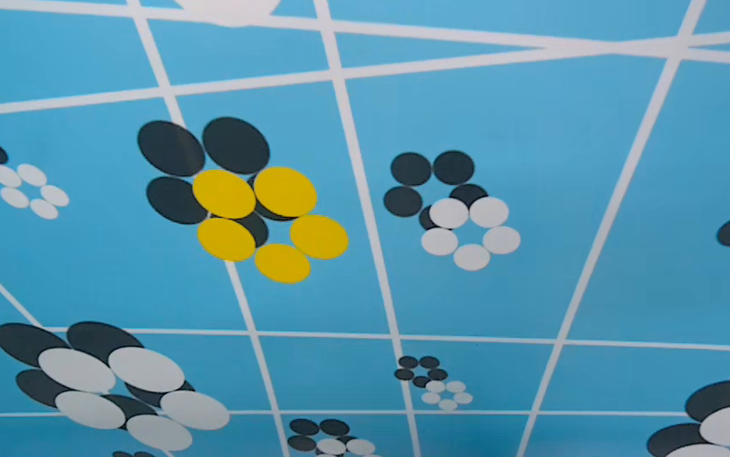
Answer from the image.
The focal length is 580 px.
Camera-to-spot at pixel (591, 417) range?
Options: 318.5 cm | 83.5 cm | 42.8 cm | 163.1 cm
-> 42.8 cm
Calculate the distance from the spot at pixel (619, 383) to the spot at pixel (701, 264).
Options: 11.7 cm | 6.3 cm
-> 11.7 cm
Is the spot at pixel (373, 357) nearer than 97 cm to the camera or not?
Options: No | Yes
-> Yes
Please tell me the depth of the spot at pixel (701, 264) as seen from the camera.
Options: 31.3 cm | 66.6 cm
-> 31.3 cm
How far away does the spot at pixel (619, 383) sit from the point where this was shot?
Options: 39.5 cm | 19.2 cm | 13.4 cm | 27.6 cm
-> 39.5 cm
